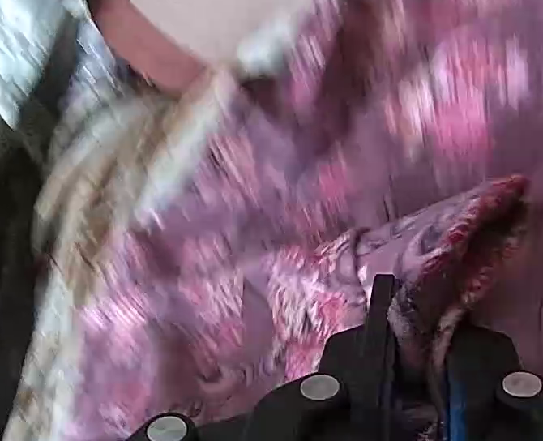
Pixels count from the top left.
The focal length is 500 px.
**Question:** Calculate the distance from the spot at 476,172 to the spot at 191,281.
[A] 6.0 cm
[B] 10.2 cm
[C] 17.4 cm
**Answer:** C

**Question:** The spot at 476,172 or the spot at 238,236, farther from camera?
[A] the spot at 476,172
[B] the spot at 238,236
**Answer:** B

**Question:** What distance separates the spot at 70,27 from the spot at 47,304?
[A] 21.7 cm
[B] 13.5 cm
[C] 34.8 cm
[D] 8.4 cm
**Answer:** C

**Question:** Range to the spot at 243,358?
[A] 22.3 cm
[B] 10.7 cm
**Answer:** A

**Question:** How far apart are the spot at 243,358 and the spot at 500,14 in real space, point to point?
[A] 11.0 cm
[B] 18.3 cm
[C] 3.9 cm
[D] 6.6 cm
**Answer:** B

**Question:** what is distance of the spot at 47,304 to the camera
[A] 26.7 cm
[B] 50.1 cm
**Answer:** B

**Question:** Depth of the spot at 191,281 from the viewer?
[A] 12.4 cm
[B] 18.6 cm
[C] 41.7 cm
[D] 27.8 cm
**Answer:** D

